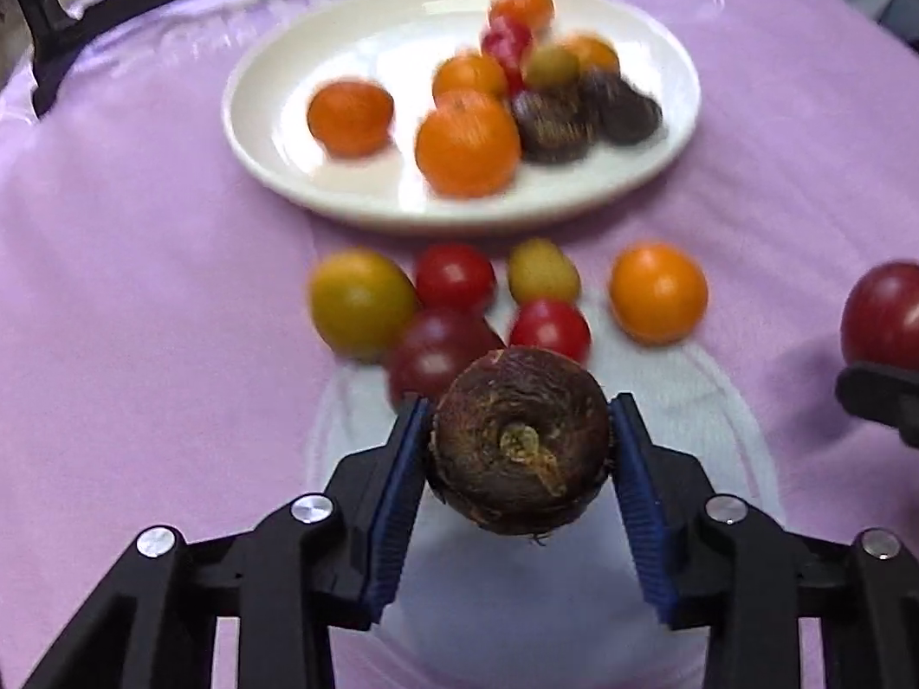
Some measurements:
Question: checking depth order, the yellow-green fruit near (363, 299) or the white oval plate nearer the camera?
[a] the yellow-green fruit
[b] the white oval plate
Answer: [a]

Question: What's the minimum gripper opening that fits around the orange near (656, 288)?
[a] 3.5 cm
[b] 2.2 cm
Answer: [a]

